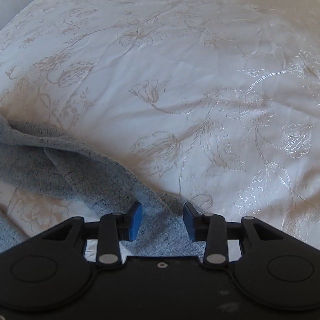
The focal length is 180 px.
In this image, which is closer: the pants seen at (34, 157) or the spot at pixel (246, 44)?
The pants seen at (34, 157)
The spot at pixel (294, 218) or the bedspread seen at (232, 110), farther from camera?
The bedspread seen at (232, 110)
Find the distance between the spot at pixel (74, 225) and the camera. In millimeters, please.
78 millimetres
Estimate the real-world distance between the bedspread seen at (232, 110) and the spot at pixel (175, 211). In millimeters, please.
143 millimetres
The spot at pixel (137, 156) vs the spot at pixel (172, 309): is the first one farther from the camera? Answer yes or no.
Yes
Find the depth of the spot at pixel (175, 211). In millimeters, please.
150 millimetres
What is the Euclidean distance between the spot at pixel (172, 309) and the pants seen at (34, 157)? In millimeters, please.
214 millimetres
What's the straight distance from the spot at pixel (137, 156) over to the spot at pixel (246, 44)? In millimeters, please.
291 millimetres
